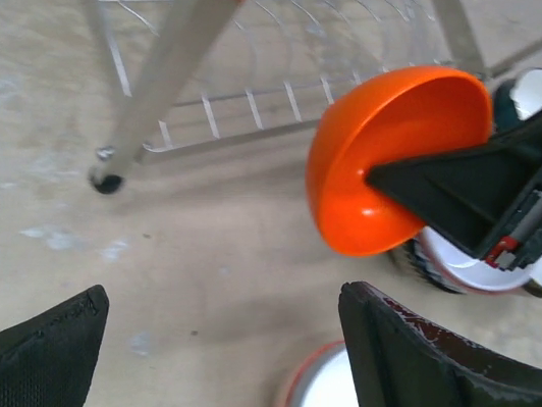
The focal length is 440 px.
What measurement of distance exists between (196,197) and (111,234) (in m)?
0.073

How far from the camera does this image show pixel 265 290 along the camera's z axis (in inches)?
14.45

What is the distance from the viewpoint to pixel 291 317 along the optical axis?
1.224 feet

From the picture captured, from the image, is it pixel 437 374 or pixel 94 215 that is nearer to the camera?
pixel 437 374

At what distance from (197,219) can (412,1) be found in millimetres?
393

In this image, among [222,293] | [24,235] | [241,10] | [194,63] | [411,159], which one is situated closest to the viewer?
[194,63]

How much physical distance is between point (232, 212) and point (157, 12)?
0.181 meters

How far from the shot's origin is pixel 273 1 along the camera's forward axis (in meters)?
0.437

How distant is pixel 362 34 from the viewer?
48.7cm

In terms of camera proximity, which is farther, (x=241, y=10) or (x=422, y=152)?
(x=241, y=10)

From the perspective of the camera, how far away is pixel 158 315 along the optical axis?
320 mm

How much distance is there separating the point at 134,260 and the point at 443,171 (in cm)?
21.9

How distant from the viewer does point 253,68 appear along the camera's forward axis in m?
0.408

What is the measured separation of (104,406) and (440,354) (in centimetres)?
27.3

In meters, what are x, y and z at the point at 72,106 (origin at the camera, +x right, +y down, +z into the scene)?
(-0.147, -0.072, 0.321)

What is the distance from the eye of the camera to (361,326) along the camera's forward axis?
138 mm

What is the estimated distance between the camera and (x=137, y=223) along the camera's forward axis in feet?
1.069

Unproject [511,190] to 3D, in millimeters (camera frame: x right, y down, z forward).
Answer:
(130, -7, 241)

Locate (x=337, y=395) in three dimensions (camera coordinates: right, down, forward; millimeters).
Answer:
(43, 124, 280)

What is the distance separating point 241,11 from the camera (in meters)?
0.416

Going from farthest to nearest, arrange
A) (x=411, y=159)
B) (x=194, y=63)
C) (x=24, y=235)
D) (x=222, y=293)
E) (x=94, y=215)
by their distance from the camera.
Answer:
(x=222, y=293), (x=94, y=215), (x=24, y=235), (x=411, y=159), (x=194, y=63)

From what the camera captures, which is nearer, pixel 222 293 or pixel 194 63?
pixel 194 63

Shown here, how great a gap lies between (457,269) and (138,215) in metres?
0.271
